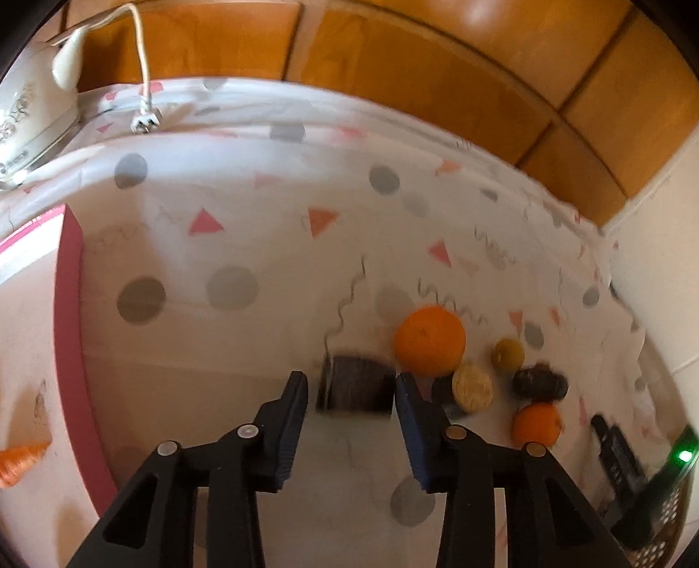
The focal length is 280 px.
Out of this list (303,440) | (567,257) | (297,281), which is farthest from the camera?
(567,257)

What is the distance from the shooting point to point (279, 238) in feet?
0.569

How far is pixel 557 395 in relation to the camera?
5.49 inches

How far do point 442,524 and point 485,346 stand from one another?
0.131 m

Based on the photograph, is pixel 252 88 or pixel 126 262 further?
pixel 252 88

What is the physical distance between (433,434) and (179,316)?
0.426ft

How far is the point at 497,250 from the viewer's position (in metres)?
0.261

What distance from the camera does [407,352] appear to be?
0.142m

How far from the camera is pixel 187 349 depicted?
11.7cm

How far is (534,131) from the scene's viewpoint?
0.312 meters

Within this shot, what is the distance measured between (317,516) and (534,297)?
277mm

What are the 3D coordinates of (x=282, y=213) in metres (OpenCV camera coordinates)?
(-0.047, -0.051, 0.186)

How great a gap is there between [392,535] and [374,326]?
0.123 meters

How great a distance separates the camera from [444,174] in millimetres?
253

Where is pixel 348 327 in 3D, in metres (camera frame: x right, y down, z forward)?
(0.000, 0.025, 0.157)

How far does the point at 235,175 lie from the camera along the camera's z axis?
0.187 meters

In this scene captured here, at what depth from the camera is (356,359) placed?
0.412ft

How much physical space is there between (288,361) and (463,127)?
0.384m

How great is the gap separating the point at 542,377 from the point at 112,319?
0.872ft

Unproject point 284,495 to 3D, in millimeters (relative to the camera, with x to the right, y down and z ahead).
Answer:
(-30, 96, 96)

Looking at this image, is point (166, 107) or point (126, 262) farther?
point (166, 107)

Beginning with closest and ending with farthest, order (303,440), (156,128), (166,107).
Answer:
1. (303,440)
2. (156,128)
3. (166,107)

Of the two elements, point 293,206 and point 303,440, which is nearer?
point 303,440
